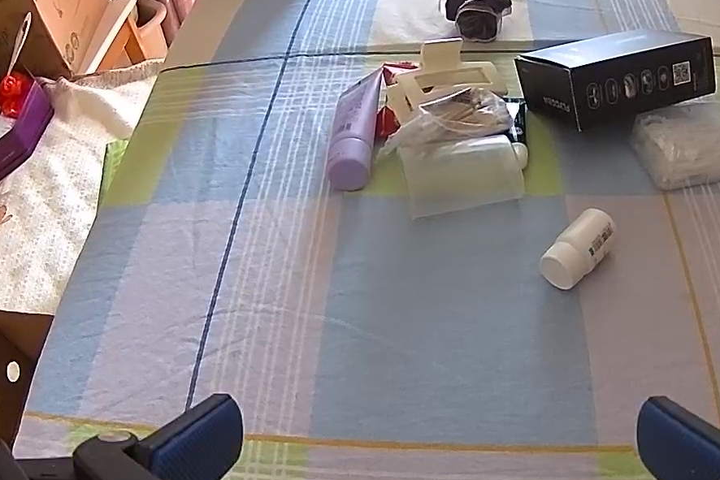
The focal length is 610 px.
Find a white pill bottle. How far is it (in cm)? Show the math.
Pixel: (579, 250)
Endpoints: (547, 281), (611, 217)
Apparent size = sqrt((611 - 547)**2 + (281 - 217)**2) = 91 px
True size ~ 5.3 cm
Depth = focal length * true size / apparent size = 610 * 5.3 / 91 = 35.5 cm
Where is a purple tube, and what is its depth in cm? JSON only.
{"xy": [353, 132], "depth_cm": 39.3}
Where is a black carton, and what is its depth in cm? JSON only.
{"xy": [615, 80], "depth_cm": 37.5}
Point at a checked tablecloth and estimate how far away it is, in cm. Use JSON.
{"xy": [453, 339], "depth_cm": 32.5}
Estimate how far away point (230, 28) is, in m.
0.535
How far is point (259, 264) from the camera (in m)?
0.363
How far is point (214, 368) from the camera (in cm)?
31.9
